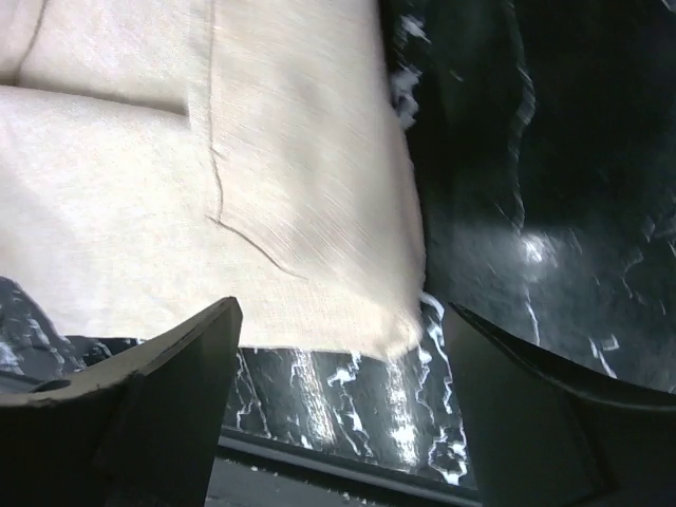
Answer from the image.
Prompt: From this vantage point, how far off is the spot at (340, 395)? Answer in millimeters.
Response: 263 mm or so.

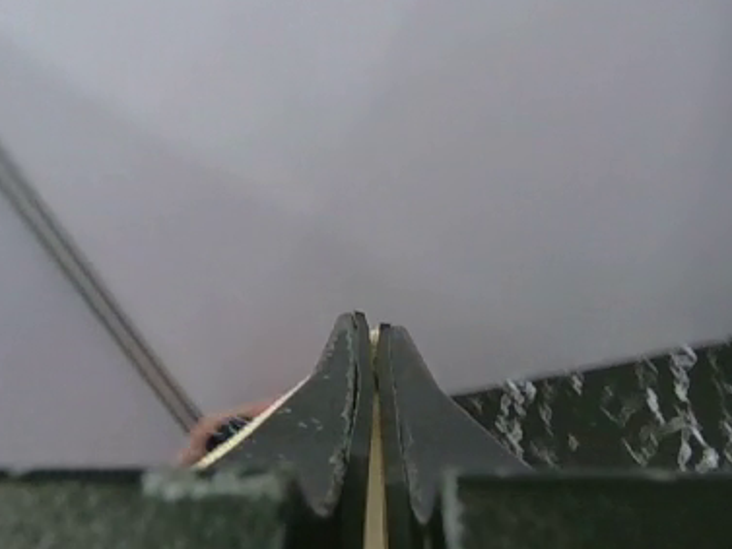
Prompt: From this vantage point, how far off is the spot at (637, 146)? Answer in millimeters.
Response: 794 mm or so.

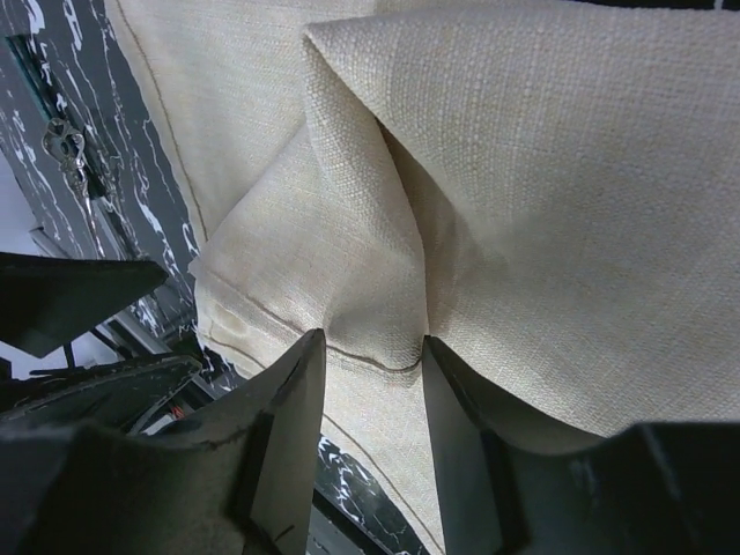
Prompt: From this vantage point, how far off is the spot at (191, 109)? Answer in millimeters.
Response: 197 mm or so.

